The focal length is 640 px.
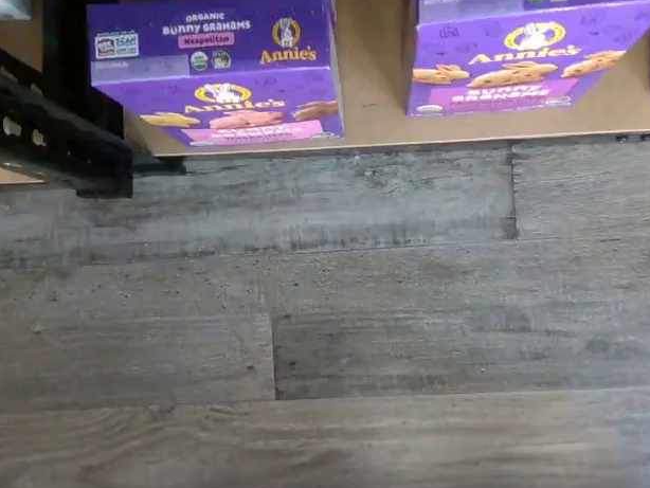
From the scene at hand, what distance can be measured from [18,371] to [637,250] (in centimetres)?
61.2

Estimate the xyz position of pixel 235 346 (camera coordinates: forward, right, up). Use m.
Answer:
(0.625, -0.088, -0.101)

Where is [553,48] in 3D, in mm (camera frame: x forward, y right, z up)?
(400, 141, 121)

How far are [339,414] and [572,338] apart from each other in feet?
0.76

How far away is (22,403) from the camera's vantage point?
2.105 feet

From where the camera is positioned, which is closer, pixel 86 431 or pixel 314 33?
pixel 314 33

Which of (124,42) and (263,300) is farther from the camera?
(263,300)

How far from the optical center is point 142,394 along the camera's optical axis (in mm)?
631

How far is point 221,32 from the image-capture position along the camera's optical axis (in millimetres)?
362

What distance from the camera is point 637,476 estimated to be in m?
0.58

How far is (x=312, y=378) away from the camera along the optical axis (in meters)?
0.62

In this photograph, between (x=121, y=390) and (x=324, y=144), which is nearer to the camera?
(x=324, y=144)

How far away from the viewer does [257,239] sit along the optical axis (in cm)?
63.1

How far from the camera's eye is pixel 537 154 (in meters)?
0.61

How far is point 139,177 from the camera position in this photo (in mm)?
648

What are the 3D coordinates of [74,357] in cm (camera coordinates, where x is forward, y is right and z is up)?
(64.0, -25.0, -11.3)

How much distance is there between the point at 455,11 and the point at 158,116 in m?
0.21

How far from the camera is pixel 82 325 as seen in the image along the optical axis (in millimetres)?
641

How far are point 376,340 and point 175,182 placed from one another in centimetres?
25.5

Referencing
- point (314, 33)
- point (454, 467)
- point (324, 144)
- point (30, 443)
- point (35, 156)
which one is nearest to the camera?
point (314, 33)

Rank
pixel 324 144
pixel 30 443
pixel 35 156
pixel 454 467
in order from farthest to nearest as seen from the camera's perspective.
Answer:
pixel 30 443 → pixel 454 467 → pixel 324 144 → pixel 35 156

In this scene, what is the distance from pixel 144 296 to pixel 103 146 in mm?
171

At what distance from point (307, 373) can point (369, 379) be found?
0.06 m
